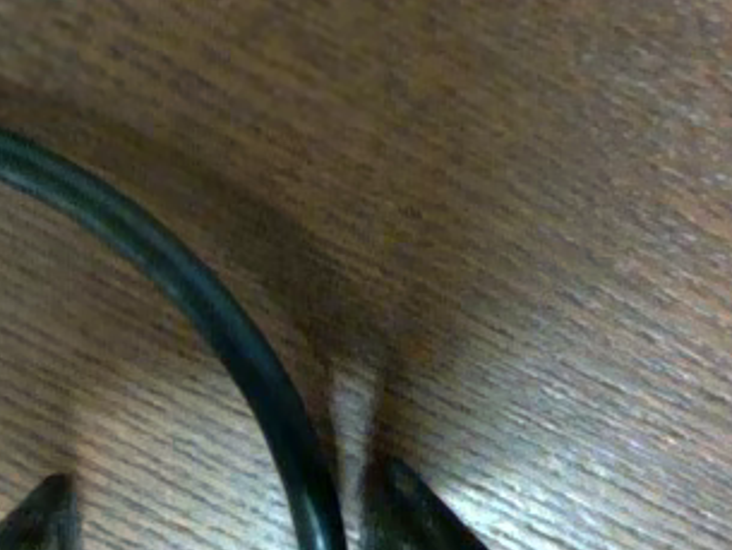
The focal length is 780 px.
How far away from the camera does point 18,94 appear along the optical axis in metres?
0.083

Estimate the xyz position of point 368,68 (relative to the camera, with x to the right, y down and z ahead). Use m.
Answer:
(0.000, -0.023, 0.086)

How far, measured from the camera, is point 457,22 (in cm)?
8.6

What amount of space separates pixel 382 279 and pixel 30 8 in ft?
0.166

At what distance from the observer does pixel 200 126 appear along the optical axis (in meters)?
0.086

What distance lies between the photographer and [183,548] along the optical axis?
101mm

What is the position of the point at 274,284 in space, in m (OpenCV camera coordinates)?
(-0.011, 0.001, 0.092)

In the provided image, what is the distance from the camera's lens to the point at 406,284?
94 millimetres

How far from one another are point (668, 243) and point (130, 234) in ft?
0.201

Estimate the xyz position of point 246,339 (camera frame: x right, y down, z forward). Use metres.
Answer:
(-0.014, 0.008, 0.091)

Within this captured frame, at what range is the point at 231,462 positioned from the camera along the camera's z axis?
0.098 metres

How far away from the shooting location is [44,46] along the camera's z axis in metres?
0.082

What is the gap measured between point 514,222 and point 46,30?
0.057 m

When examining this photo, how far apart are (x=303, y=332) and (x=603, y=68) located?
4.4 centimetres

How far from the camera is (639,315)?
0.098 meters

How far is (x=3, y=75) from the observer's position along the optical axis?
82 mm

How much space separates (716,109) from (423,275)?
0.118 ft

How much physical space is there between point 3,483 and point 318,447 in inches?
1.64
